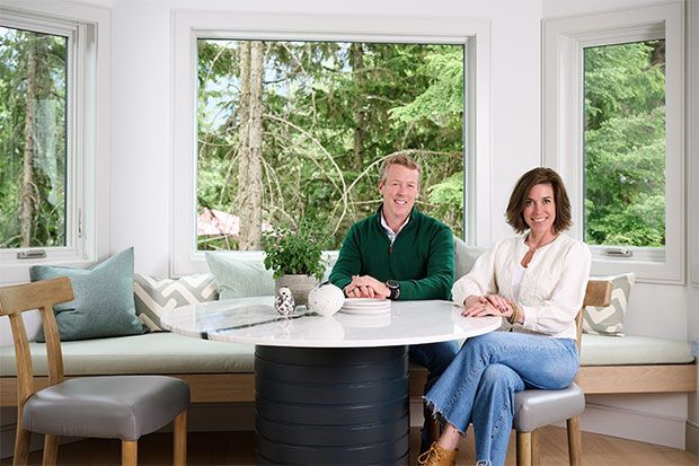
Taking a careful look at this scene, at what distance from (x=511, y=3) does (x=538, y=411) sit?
2.57m

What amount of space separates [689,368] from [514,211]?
1363mm

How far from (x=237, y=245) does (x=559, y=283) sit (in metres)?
2.14

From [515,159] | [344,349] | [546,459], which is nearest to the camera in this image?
[344,349]

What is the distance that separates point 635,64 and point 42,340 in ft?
11.1

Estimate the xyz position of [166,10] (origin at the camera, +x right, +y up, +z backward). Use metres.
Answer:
(-0.98, 1.19, -4.37)

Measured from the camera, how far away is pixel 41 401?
9.13 feet

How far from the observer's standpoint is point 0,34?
13.4 ft

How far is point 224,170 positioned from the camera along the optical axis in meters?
4.65

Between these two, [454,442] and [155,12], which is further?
[155,12]

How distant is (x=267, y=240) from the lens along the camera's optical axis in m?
3.14

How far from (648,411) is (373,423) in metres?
2.05

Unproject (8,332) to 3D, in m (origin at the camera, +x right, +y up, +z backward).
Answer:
(-1.64, -0.48, -3.94)

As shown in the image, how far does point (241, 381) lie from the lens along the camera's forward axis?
12.1ft

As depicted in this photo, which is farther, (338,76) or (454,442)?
(338,76)

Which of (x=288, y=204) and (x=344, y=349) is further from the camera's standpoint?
(x=288, y=204)

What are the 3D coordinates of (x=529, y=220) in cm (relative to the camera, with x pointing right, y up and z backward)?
(72, 5, -329)

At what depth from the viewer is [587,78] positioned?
4.59m

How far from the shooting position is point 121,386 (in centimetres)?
289

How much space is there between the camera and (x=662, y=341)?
13.4 feet

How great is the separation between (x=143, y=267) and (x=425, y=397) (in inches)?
79.7

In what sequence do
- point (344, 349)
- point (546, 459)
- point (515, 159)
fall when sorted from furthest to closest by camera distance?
point (515, 159) > point (546, 459) > point (344, 349)

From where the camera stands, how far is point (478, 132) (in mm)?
4594
